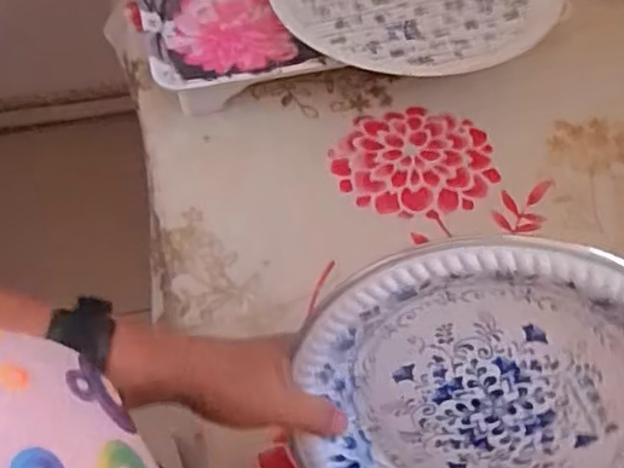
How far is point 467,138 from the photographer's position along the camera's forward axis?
728 millimetres

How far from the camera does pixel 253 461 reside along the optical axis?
0.546m

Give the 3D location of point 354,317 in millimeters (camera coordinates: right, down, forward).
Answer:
(24, 46, 399)

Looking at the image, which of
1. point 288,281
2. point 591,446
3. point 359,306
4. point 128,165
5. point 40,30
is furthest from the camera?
point 128,165

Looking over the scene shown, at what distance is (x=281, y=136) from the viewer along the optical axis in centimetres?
71.7

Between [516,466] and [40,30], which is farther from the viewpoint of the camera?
[40,30]

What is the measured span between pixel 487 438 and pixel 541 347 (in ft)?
0.246

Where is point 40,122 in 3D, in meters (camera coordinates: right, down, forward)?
(-0.661, -0.270, 1.771)

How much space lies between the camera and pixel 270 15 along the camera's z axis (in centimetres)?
74.3

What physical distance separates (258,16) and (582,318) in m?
0.489

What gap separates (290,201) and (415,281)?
31.7cm

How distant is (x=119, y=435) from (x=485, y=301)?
8.25 inches

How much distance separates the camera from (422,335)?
423mm

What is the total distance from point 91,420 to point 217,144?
449mm

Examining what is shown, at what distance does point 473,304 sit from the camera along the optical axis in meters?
0.407

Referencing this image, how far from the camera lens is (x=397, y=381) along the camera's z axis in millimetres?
442

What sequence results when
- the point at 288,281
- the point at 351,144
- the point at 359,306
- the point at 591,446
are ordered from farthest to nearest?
the point at 351,144
the point at 288,281
the point at 591,446
the point at 359,306

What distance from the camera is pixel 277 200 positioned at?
2.245 feet

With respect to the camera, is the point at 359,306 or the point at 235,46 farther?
the point at 235,46

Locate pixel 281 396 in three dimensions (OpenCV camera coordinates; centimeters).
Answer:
(-1.8, 9.4, 42.0)

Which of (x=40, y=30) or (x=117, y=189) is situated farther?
(x=117, y=189)

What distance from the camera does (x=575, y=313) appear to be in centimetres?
39.4

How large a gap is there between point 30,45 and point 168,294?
128.2 centimetres
